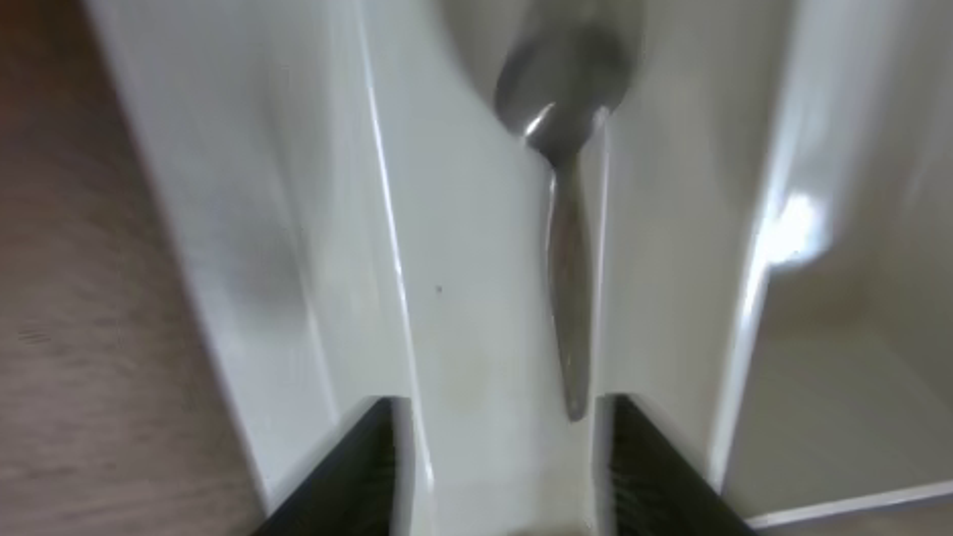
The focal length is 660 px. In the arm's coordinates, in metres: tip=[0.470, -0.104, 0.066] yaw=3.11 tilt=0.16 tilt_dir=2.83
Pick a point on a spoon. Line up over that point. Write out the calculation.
Spoon: pixel (563, 80)
Going straight down, the gripper lands at: (459, 189)
Offset right in the picture ≈ 0.023 m
Offset up in the picture ≈ 0.028 m
Picture right, in the arm's axes = (cos(yaw), sin(yaw)) = (cos(3.11), sin(3.11)) = (-1.000, 0.032)
Picture up, in the arm's axes = (-sin(yaw), cos(yaw)) = (-0.032, -1.000)
Move = offset right * picture right + offset up * picture up = 0.023 * (-1.000, 0.032) + 0.028 * (-0.032, -1.000) = (-0.024, -0.027) m
Target = tip + move = (0.470, -0.104) + (-0.024, -0.027) = (0.446, -0.131) m
Length of the move = sqrt((-0.024)^2 + (-0.027)^2) = 0.036 m
Lined up before moving (within 0.02 m)? 0.036 >= 0.02, so no
